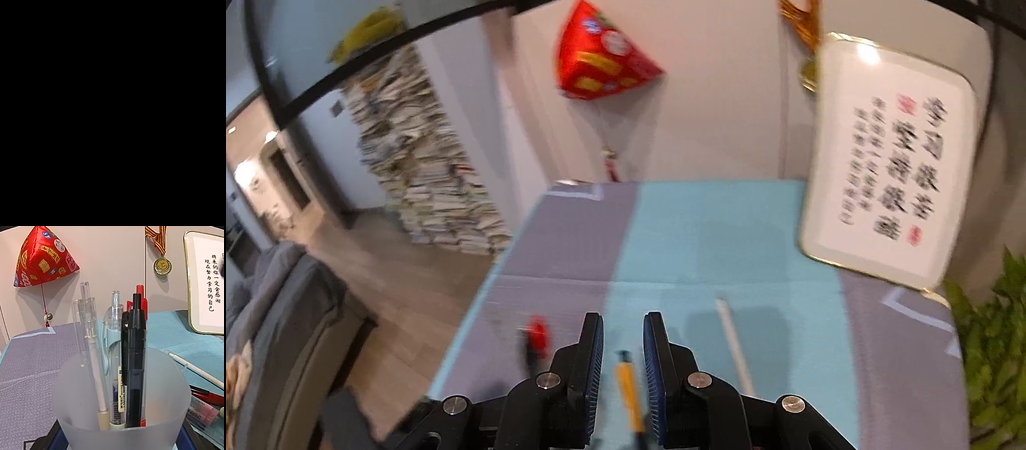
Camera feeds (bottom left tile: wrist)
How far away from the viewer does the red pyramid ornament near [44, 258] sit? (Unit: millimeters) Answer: It's 418 millimeters away.
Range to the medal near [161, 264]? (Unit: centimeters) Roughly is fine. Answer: That's 61 centimeters.
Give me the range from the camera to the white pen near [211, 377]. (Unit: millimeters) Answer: Around 223 millimeters.
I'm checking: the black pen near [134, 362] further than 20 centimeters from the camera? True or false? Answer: False.
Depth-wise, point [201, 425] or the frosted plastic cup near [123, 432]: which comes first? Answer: The frosted plastic cup near [123, 432], it seems.
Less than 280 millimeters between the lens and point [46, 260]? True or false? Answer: False.
